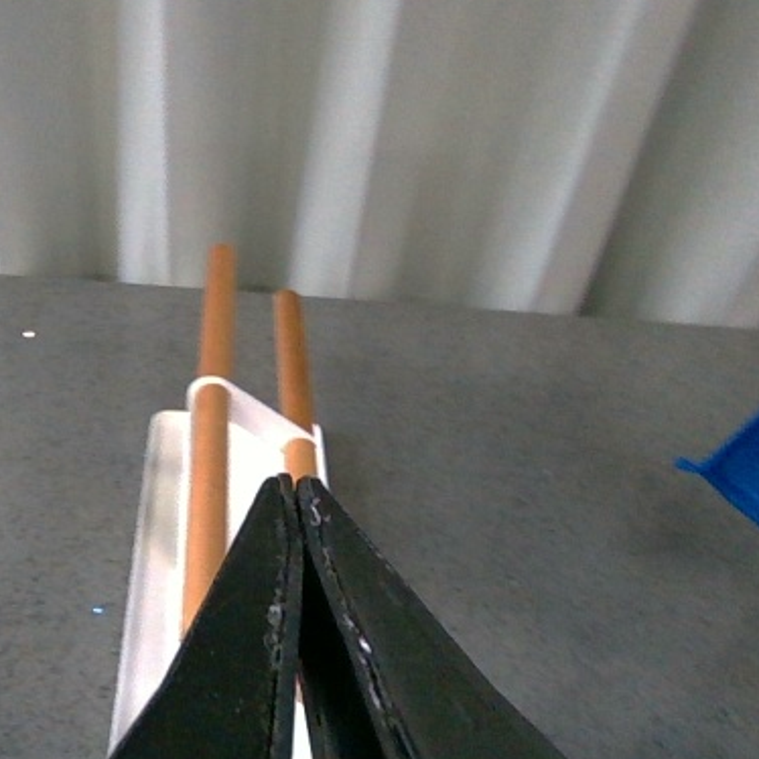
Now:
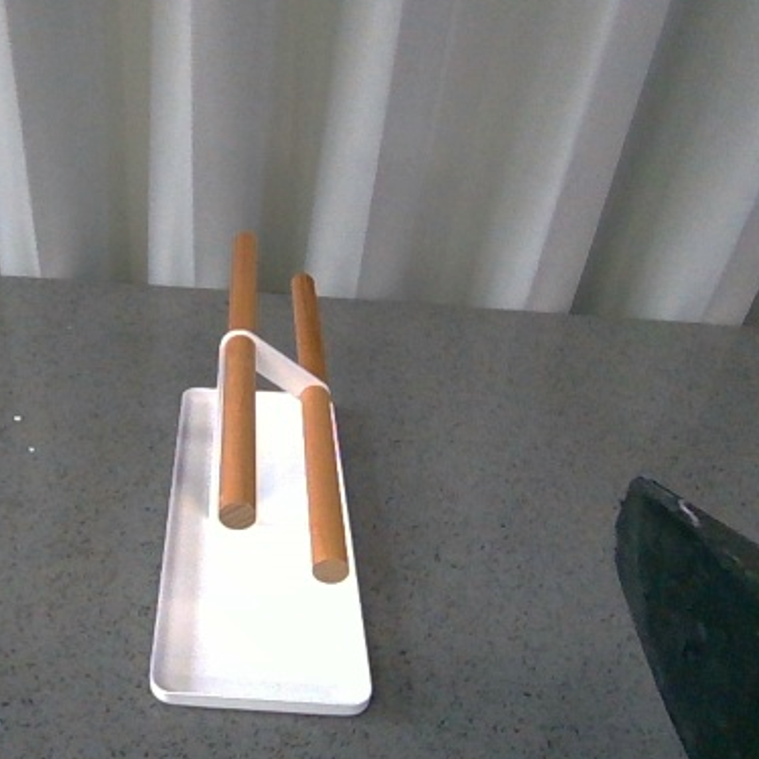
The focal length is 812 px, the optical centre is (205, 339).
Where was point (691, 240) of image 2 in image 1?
[712, 238]
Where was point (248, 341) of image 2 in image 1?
[222, 391]
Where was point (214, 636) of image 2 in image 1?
hidden
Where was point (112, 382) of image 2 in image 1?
[75, 402]
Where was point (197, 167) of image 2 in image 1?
[171, 156]
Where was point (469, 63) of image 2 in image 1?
[476, 42]
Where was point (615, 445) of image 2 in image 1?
[631, 475]
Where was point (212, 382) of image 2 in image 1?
[185, 406]
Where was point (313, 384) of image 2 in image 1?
[297, 436]
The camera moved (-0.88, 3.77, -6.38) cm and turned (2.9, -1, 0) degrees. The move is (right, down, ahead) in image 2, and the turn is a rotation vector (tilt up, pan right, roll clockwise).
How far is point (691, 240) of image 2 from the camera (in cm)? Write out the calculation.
Match in image 1: (712, 238)
Lens distortion: small
With the camera's turn undone = (712, 238) rotated by (-2.9, 1, 0) degrees = (729, 279)
Parallax in y = 279 − 240 = 39 px
Pixels from centre = 279 − 339 = -60 px
Depth = (focal length × move down − pixels from centre × move ahead) / parallax = (812 × 3.77 − (-60) × (-6.38)) / 39 = (3061.24 − 382.8) / 39 = 2678.44 / 39 = 68.7 cm
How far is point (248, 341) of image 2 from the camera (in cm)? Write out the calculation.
Match in image 1: (222, 391)
Lens distortion: small
With the camera's turn undone = (222, 391) rotated by (-2.9, 1, 0) degrees = (236, 432)
Parallax in y = 432 − 341 = 91 px
Pixels from centre = 432 − 339 = 93 px
Depth = (focal length × move down − pixels from centre × move ahead) / parallax = (812 × 3.77 − 93 × (-6.38)) / 91 = (3061.24 − (-593.34)) / 91 = 3654.58 / 91 = 40.2 cm
